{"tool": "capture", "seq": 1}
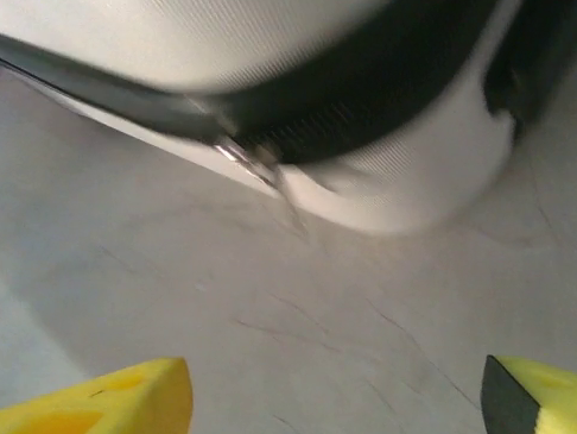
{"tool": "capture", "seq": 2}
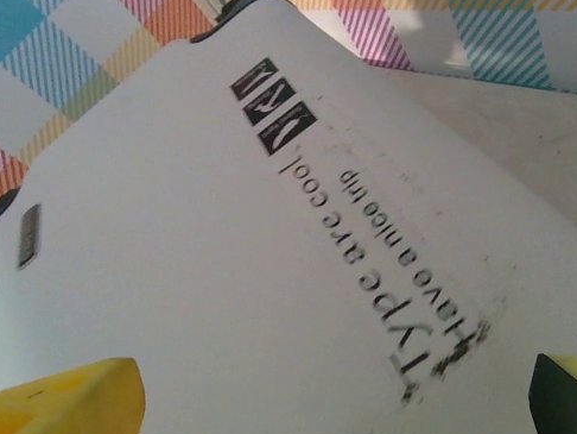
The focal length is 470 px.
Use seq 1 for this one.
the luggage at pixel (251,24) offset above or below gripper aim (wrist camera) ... up by 64 mm
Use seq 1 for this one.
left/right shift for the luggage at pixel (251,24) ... left by 16 mm
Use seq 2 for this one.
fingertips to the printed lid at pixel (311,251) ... 75 mm
